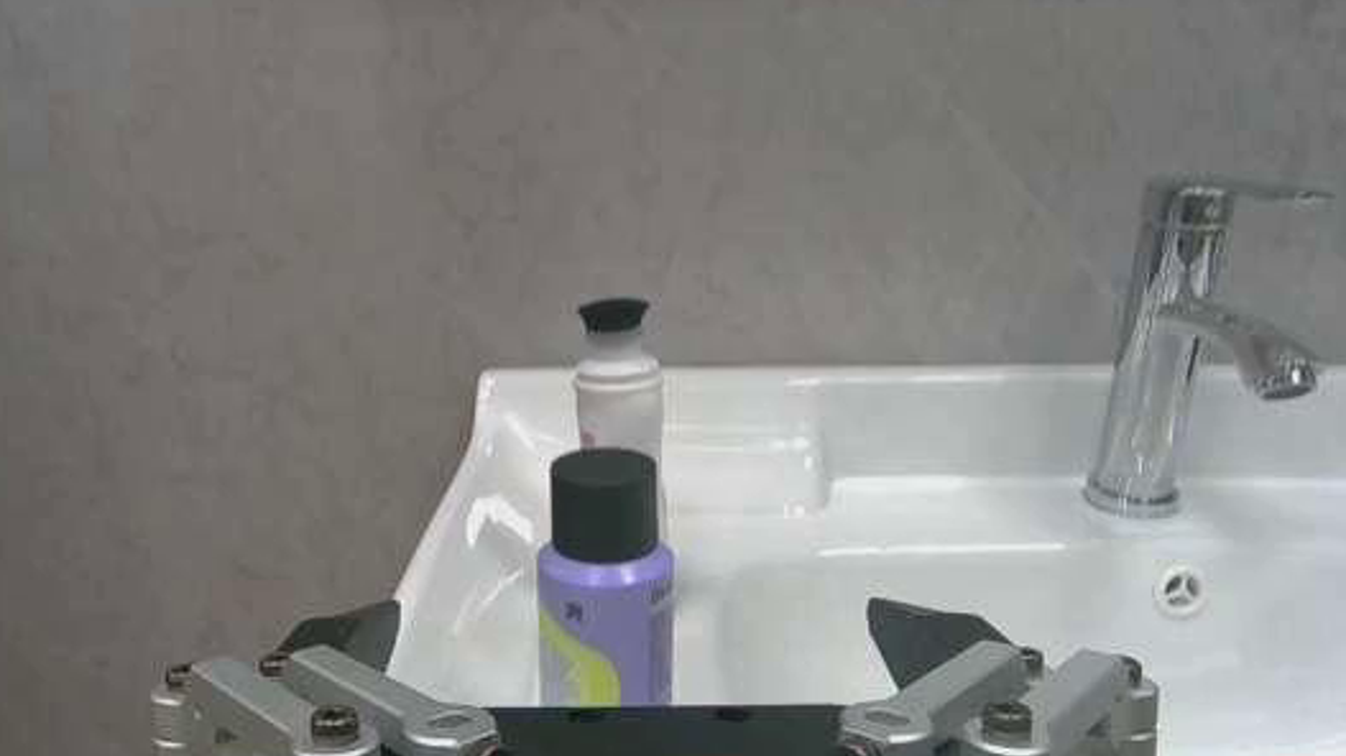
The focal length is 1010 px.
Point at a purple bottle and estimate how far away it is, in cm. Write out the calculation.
Location: (606, 565)
Edges: (540, 578), (673, 575)
Apparent span = √((673 − 540)² + (578 − 575)²) = 133 px
Physical span ≈ 4.2 cm
Distance from the camera = focal length × physical span ÷ apparent span = 1010 × 4.2 ÷ 133 = 31.9 cm
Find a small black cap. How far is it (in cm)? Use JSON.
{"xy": [606, 312], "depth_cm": 43.8}
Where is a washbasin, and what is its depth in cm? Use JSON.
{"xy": [831, 489], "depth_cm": 63.1}
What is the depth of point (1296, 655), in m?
0.556
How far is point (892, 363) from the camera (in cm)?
65.3
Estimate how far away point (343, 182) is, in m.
0.640
